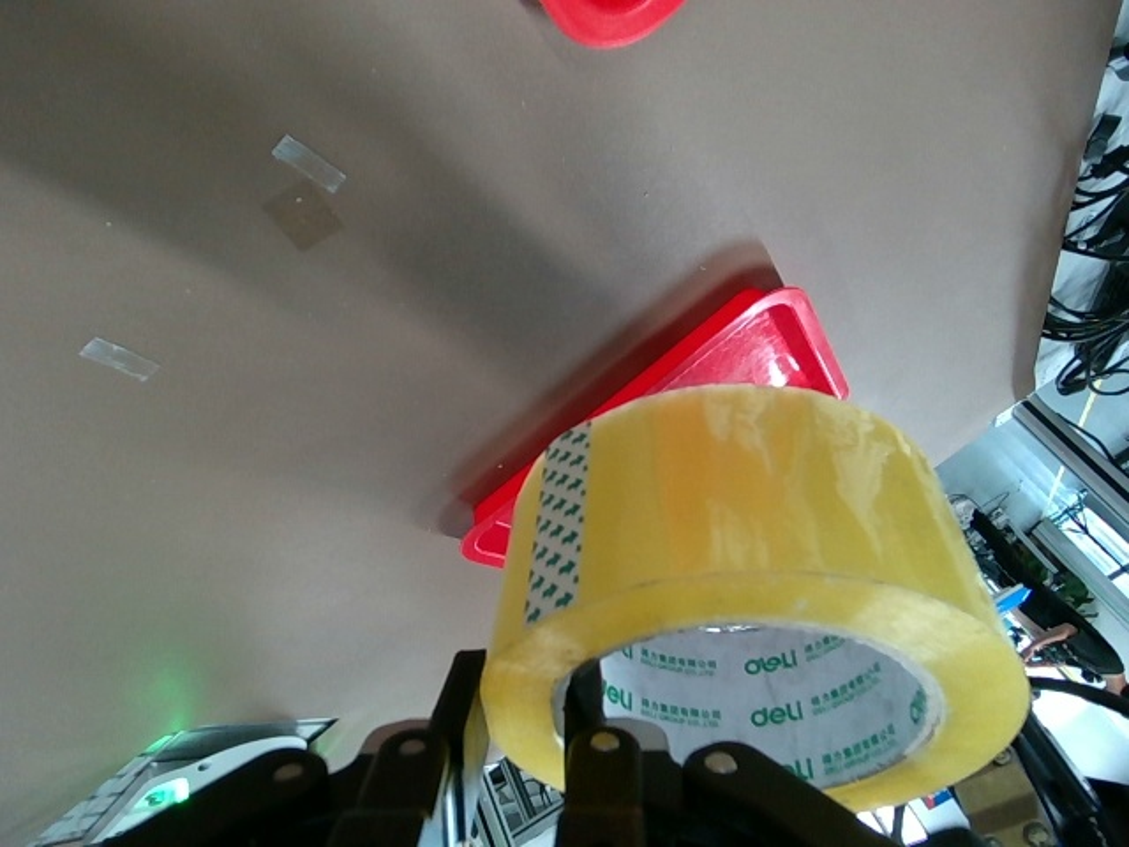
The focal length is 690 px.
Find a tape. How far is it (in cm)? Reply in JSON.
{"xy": [759, 563], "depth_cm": 10.6}
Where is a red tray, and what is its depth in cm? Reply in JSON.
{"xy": [766, 339], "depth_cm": 54.8}
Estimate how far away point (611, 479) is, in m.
0.130
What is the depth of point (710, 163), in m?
0.395
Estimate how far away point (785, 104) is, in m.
0.387
